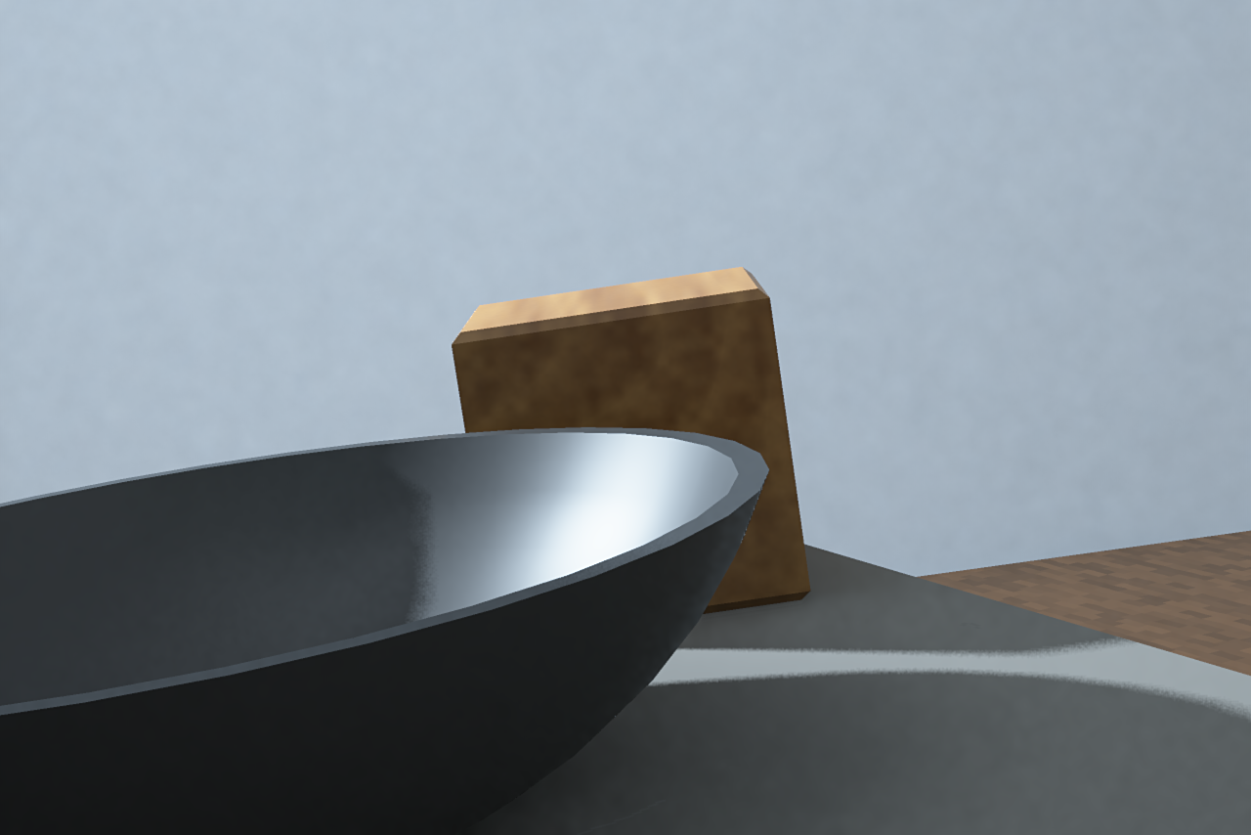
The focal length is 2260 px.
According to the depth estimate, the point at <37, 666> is 0.262 m from the camera.
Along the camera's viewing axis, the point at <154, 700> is 0.165 m out.
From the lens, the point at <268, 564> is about 0.274 m away.
